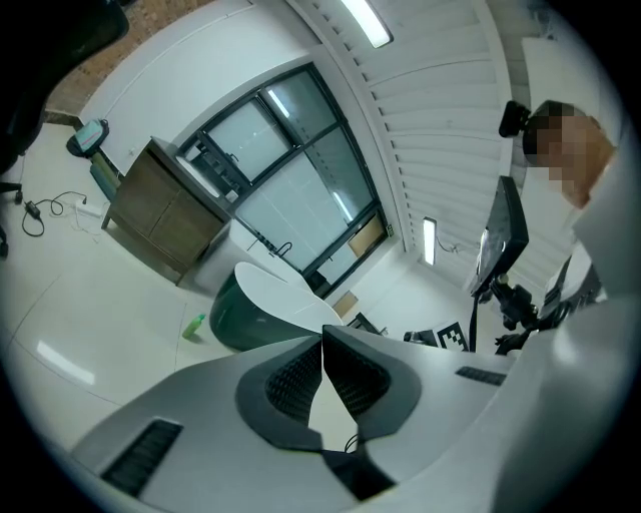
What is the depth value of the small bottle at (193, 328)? 2.3 ft
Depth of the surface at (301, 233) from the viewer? 7.7 ft
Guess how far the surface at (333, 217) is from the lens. 8.2 ft
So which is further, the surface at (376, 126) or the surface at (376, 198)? the surface at (376, 198)
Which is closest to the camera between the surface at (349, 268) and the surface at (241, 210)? the surface at (241, 210)
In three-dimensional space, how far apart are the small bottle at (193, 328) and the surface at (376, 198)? 10.3 ft
